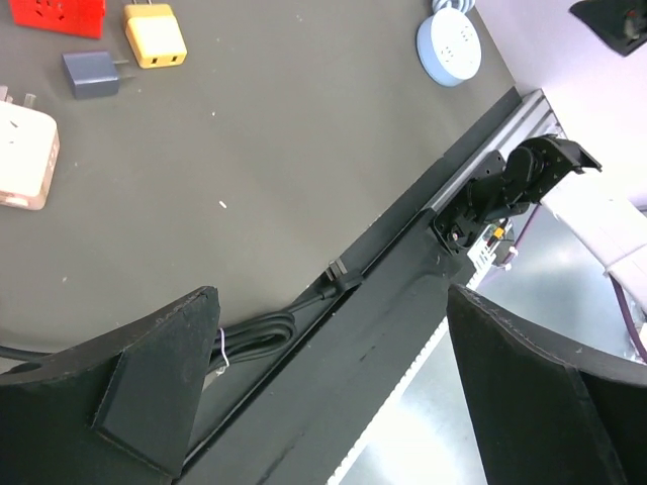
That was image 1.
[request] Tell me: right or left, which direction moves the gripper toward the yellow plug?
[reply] Left
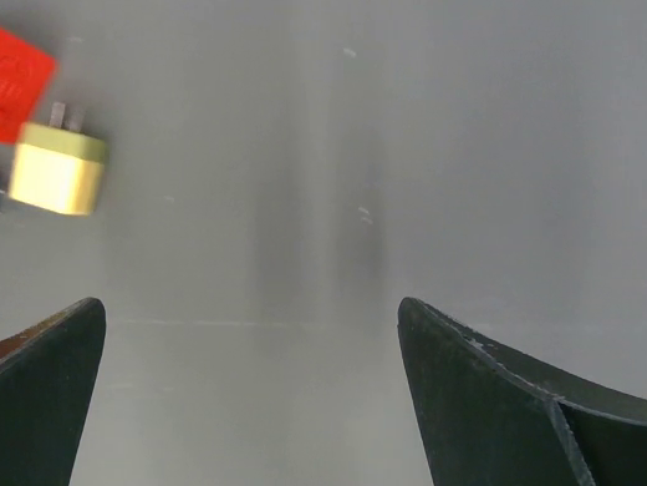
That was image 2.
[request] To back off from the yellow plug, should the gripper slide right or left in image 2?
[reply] Right
